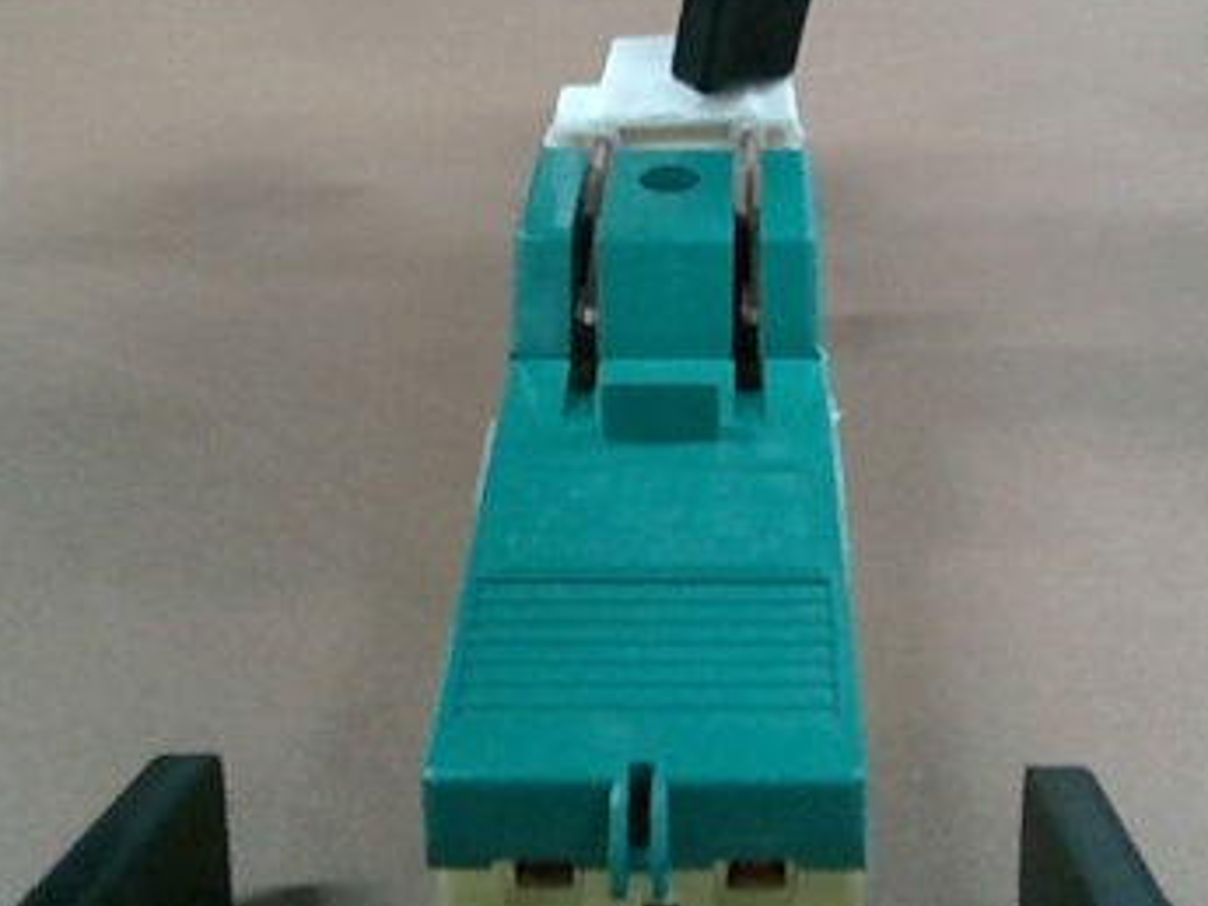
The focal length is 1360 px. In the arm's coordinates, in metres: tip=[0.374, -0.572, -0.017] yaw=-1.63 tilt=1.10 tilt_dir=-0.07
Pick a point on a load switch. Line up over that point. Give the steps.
Load switch: at (649, 529)
Where the gripper would land: (626, 842)
Gap right in the image ≈ 0.003 m
Gap up in the image ≈ 0.013 m
Image right, in the arm's axes = (cos(yaw), sin(yaw)) = (cos(-1.63), sin(-1.63)) = (-0.059, -0.998)
Image up, in the arm's axes = (-sin(yaw), cos(yaw)) = (0.998, -0.059)
Move = gap right × image right + gap up × image up = 0.003 × (-0.059, -0.998) + 0.013 × (0.998, -0.059) = (0.013, -0.004) m
Target = tip + move = (0.374, -0.572) + (0.013, -0.004) = (0.387, -0.576) m
Distance to move = √(0.013² + (-0.004)²) = 0.014 m
Already lined up (within 0.02 m)? 0.014 < 0.02, so yes
